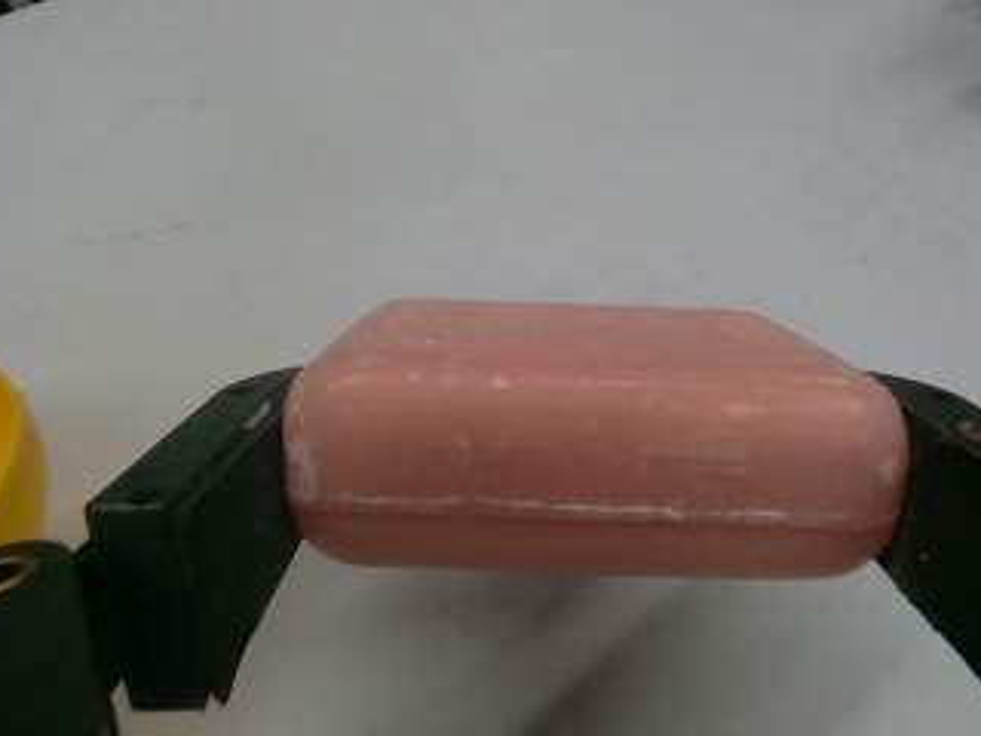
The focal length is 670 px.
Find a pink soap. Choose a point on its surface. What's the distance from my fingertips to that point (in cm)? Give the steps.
Where the fingertips would meet: pixel (572, 406), depth ≈ 11.2 cm
Pink soap: pixel (559, 437), depth ≈ 7.4 cm
Ahead = object depth - fingertip depth = 7.4 - 11.2 = -3.8 cm
Right of the fingertips ≈ -0.5 cm
Down from the fingertips ≈ 0.1 cm
Distance = sqrt(ahead^2 + right^2 + down^2) = sqrt((-3.8)^2 + (-0.5)^2 + 0.1^2) = 3.8 cm
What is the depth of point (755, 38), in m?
0.267
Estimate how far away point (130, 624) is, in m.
0.066
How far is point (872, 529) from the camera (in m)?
0.077
